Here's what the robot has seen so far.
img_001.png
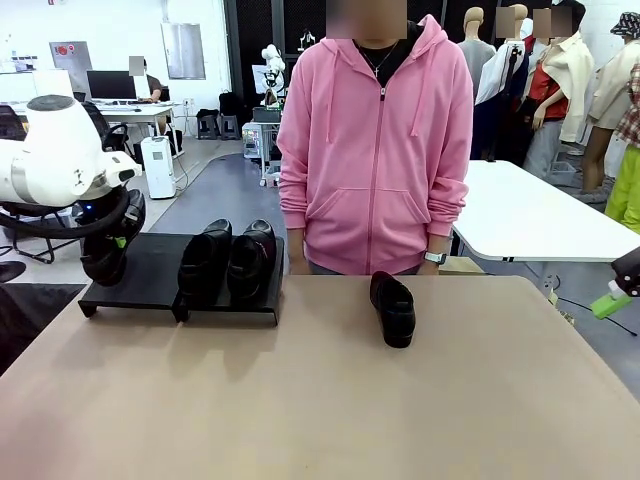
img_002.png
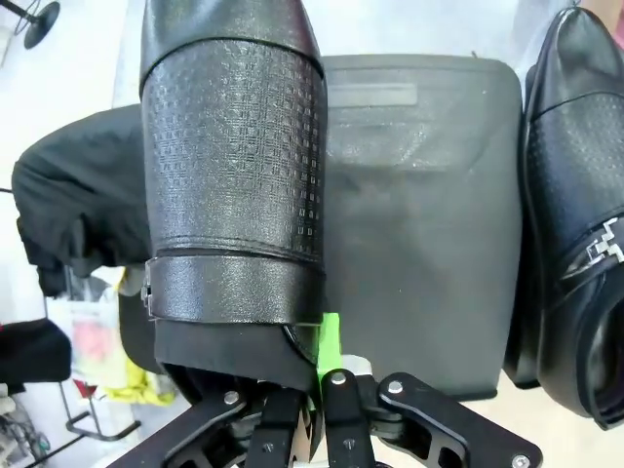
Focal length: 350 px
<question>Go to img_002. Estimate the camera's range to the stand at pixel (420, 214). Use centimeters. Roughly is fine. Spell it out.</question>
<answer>Twenty-two centimetres</answer>
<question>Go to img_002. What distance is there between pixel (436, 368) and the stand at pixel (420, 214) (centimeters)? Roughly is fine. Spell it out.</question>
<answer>Twelve centimetres</answer>
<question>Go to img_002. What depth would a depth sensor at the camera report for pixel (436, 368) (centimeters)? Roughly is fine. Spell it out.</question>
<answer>Twenty-five centimetres</answer>
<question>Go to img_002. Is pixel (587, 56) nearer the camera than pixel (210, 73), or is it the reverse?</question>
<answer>Pixel (210, 73)</answer>
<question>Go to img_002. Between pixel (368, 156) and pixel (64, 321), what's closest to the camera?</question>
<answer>Pixel (368, 156)</answer>
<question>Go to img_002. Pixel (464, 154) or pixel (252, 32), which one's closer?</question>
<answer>Pixel (252, 32)</answer>
